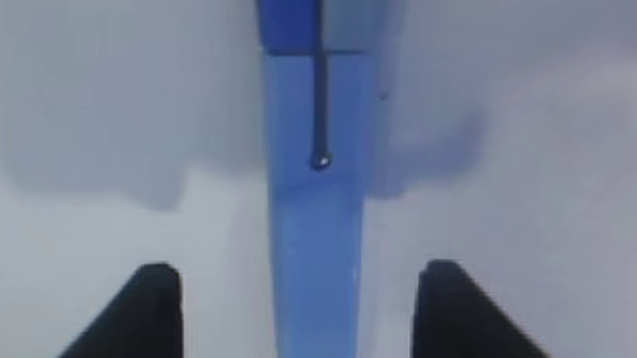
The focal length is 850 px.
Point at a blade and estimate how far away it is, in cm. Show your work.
Pixel: (315, 204)
Endpoints: (271, 231), (361, 231)
Apparent size = 361 - 271 = 90 px
Real size ≈ 1.6 cm
Distance = focal length × real size / apparent size = 850 × 1.6 / 90 = 15.1 cm
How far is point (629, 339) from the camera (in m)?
0.17
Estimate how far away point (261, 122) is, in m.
0.15
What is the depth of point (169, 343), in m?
0.11
